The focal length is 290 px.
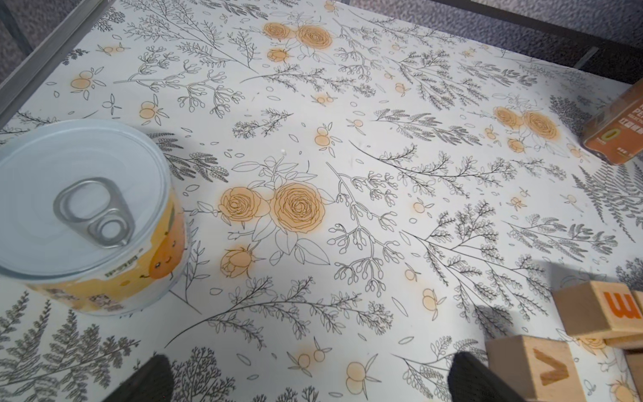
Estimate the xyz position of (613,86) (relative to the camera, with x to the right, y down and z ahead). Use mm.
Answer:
(392, -145, 407)

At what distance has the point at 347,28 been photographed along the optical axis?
0.338 metres

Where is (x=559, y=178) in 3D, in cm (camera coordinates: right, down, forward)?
(23.0, -2.1, 29.0)

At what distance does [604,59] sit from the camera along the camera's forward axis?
0.434 m

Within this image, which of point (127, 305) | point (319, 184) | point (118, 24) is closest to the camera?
point (127, 305)

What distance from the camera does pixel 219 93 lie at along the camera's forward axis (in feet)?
0.806

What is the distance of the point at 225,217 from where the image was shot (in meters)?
0.192

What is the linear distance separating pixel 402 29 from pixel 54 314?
0.415m

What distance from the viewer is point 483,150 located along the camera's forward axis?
28.5cm

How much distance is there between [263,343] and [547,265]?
226 mm

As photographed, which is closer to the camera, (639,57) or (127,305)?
(127,305)

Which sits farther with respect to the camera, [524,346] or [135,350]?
[524,346]

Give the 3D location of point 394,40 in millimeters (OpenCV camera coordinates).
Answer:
(86, -180, 348)

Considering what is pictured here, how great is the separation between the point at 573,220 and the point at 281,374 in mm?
278

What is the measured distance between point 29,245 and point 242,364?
0.108 meters

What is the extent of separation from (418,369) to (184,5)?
371 millimetres

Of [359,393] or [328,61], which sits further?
[328,61]

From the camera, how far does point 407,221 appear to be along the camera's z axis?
0.736 feet

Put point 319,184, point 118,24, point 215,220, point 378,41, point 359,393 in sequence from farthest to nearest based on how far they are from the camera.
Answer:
point 378,41 > point 118,24 > point 319,184 > point 215,220 > point 359,393

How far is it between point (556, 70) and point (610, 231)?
0.767 feet

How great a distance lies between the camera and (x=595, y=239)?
0.854 ft

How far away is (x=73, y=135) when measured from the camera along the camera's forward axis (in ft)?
0.420

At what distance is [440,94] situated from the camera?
314 mm
